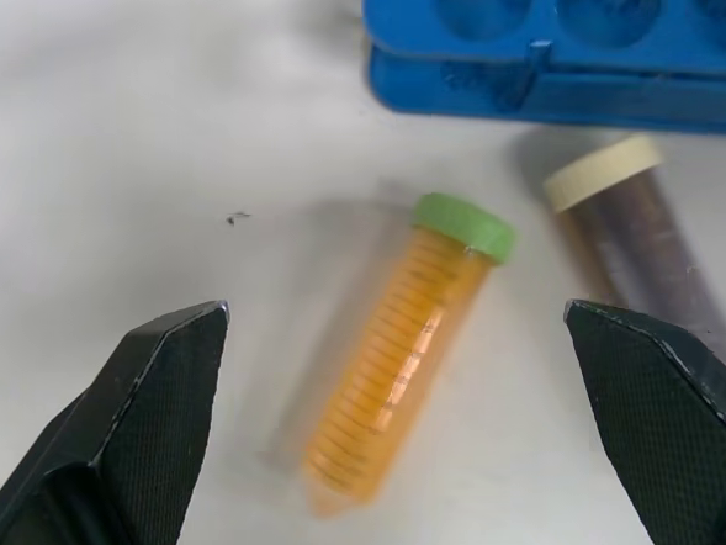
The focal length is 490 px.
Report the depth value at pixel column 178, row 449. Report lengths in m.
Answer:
0.073 meters
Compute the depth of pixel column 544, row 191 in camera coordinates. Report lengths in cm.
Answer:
17.3 centimeters
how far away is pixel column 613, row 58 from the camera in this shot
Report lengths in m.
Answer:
0.134 meters
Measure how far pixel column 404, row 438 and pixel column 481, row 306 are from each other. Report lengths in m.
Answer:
0.052 meters
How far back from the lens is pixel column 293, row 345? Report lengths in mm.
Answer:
178 millimeters
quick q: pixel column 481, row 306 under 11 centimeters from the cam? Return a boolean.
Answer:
false
